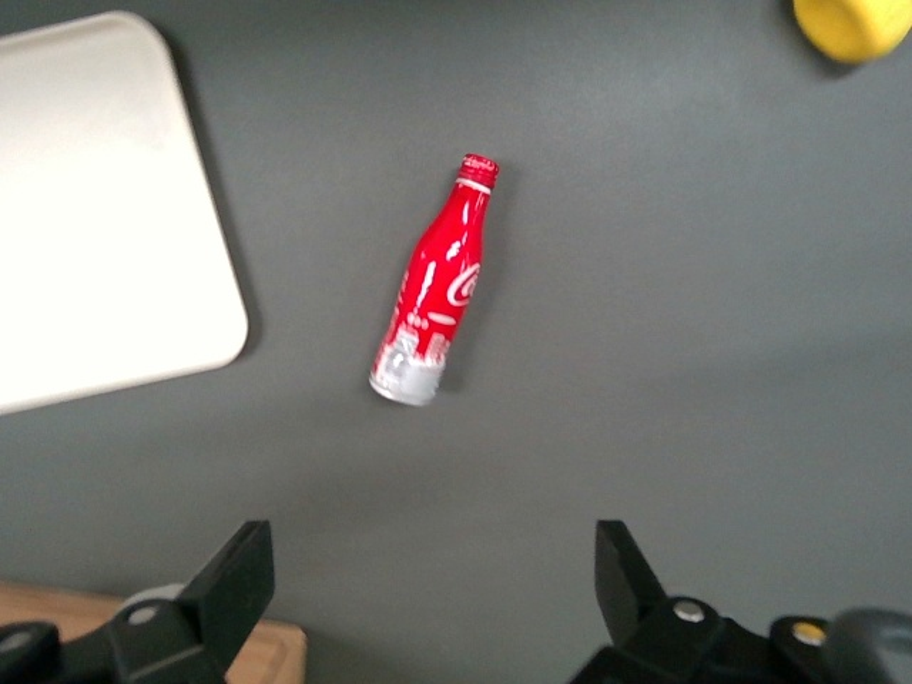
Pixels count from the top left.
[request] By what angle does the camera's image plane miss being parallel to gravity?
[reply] 78 degrees
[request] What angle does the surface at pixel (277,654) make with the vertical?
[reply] 1 degree
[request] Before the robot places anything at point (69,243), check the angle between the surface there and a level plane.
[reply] 0 degrees
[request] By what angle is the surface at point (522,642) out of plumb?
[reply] 90 degrees
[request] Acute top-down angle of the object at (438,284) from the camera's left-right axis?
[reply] 70 degrees
